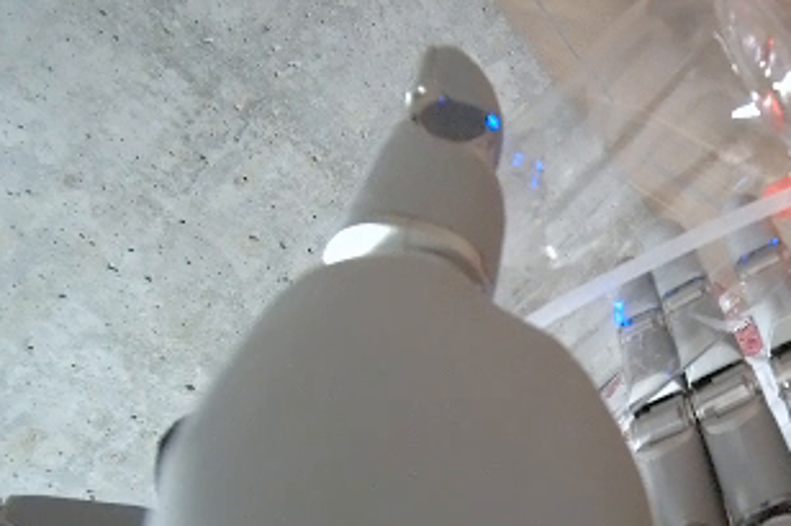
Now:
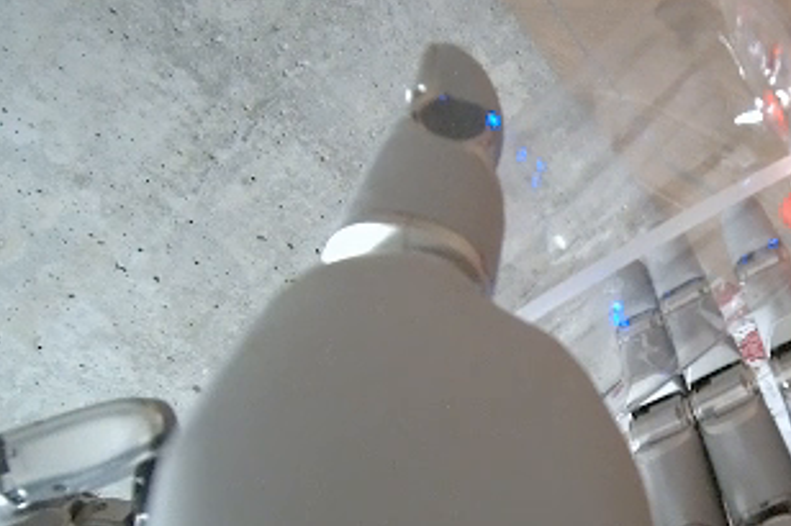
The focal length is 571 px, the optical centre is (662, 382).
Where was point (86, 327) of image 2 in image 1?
[77, 327]
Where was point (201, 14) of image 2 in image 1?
[191, 14]
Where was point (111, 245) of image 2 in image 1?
[102, 245]
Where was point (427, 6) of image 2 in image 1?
[419, 7]
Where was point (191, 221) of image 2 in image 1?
[183, 222]
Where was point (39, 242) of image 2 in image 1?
[29, 242]
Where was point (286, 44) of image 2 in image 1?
[277, 45]
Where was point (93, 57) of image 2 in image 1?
[83, 58]
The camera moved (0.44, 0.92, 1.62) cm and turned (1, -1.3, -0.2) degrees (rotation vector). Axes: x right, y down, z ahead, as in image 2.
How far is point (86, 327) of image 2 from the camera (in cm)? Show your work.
In image 1: (77, 327)
Lens distortion: small
Without the rotation = (77, 327) rotated by (-1, 1.3, 0.2) degrees = (104, 336)
Disparity in x = 104 - 86 = 18 px
Pixels from centre = 104 - 662 = -558 px
Depth = (focal length · move right - pixels from centre · move ahead) / disparity = (571 · 0.44 - (-558) · 1.62) / 18 = (251.24 - (-903.96)) / 18 = 1155.2 / 18 = 64.2 cm
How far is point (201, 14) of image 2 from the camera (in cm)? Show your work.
In image 1: (191, 14)
Lens distortion: small, but non-square pixels can throw off triangulation
Depth ≈ 57.2 cm
